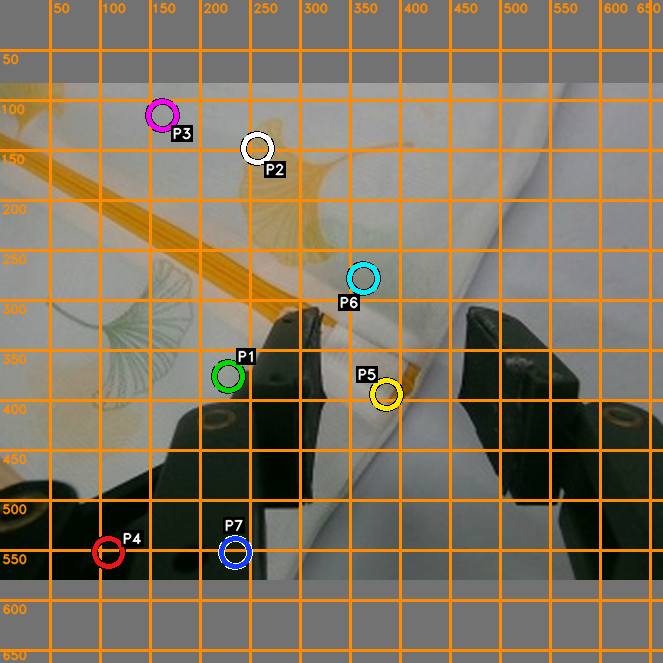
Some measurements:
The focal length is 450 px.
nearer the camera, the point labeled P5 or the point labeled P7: The point labeled P7.
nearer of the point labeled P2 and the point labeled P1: The point labeled P1.
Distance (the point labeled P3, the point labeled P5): 0.16 m.
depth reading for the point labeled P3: 0.20 m.
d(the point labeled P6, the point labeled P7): 0.11 m.
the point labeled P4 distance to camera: 0.06 m.
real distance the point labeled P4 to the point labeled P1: 0.10 m.
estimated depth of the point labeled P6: 0.15 m.
